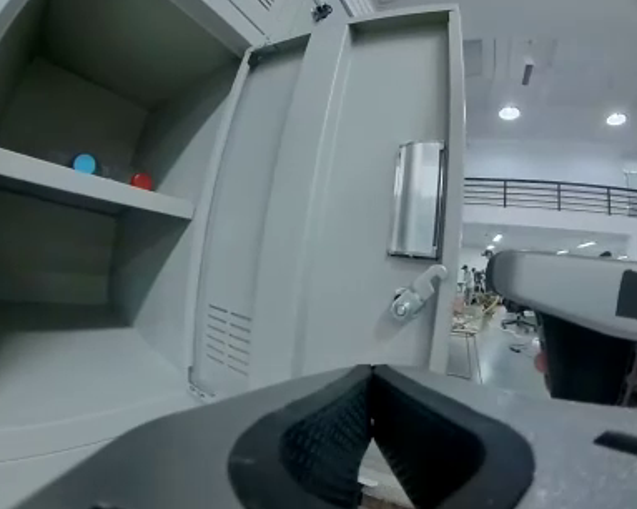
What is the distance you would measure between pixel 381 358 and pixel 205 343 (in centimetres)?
20.4

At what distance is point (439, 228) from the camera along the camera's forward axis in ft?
0.50

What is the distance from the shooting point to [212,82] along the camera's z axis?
1.143ft

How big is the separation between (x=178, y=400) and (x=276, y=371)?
14.7 cm

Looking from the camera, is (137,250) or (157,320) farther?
(137,250)

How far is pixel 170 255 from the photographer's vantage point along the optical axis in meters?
0.34

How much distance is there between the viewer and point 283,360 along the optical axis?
0.632 ft

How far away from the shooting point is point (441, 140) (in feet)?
0.51

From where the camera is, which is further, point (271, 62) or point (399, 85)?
point (271, 62)

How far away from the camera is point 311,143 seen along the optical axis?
0.666 feet

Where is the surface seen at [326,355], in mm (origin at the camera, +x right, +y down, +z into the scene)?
(5, 78, 190)

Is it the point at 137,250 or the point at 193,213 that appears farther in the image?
the point at 137,250

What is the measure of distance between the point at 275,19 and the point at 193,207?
290 mm

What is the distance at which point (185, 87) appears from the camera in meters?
0.41

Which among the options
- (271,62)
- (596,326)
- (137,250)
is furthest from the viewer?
(137,250)

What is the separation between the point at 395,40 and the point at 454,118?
0.12 meters

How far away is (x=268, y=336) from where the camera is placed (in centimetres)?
20.2

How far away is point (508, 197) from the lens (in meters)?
4.68

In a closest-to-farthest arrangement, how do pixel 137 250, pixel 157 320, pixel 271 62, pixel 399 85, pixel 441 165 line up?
pixel 441 165 < pixel 399 85 < pixel 271 62 < pixel 157 320 < pixel 137 250

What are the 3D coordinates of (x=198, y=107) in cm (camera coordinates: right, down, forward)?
(-19.8, -22.9, 35.7)

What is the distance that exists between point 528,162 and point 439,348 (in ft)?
20.43

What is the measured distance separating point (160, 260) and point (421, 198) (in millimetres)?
363

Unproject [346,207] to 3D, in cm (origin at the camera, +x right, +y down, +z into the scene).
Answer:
(2.2, -3.7, 19.4)
